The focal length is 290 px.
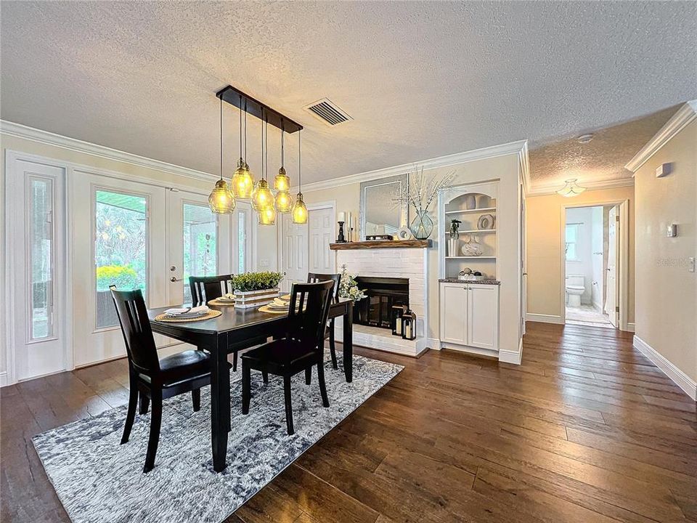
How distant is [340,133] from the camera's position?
9.78ft

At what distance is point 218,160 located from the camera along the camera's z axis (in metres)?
3.78

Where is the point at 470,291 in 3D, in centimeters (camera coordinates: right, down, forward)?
(151, 37, 358)

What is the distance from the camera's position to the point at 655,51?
5.86ft

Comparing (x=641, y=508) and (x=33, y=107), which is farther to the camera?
(x=33, y=107)

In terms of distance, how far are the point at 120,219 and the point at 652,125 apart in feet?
19.2

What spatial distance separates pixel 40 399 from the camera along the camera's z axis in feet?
8.13

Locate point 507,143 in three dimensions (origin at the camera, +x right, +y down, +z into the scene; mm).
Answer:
(1776, -1321, 3236)

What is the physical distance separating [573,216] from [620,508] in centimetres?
797

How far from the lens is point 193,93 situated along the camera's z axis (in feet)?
7.37

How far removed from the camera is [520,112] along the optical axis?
2.54 meters

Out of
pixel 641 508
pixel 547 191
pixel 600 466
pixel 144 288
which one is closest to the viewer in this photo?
pixel 641 508

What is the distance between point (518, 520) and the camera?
1.34 meters

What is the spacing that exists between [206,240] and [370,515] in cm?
409

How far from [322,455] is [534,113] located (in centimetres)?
318

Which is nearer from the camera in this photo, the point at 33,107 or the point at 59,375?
the point at 33,107

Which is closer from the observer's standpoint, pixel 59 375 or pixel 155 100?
pixel 155 100

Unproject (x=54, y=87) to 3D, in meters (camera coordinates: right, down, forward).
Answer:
(-2.19, -1.29, 2.15)

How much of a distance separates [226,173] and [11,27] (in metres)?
2.78

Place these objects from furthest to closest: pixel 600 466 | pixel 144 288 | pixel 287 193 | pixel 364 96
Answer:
pixel 144 288 → pixel 287 193 → pixel 364 96 → pixel 600 466

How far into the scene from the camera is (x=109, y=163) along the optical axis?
11.2 ft

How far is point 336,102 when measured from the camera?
2.37 meters

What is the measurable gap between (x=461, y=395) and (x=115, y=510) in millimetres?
2411
